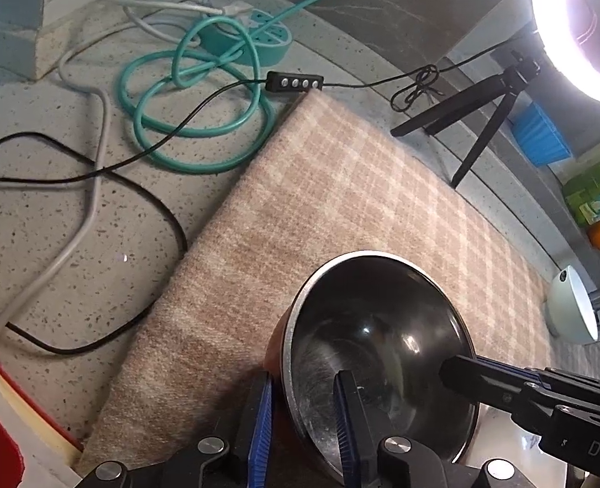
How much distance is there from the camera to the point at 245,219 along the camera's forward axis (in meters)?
0.209

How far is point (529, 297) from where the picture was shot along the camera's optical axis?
361 millimetres

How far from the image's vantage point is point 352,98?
41.5cm

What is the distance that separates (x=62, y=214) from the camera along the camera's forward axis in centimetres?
18.6

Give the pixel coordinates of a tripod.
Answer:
(474, 106)

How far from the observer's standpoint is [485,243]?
351 millimetres

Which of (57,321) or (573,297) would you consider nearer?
(57,321)

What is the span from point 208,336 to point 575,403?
17.9 centimetres

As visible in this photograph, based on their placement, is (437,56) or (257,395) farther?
(437,56)

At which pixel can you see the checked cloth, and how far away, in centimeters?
[339, 213], 25.3 centimeters

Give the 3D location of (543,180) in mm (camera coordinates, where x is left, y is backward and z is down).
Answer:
(-416, -471, -125)

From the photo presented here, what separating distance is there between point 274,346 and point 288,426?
1.23 inches

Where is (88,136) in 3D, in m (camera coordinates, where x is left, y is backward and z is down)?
(0.162, -0.219, -0.089)

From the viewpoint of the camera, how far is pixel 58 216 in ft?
0.602

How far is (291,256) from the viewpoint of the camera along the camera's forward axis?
0.217m

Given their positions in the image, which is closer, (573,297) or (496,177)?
(573,297)

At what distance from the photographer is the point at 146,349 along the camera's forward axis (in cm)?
15.0

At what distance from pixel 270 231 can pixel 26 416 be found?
18.0 centimetres

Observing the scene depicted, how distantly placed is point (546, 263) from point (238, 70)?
0.610 meters
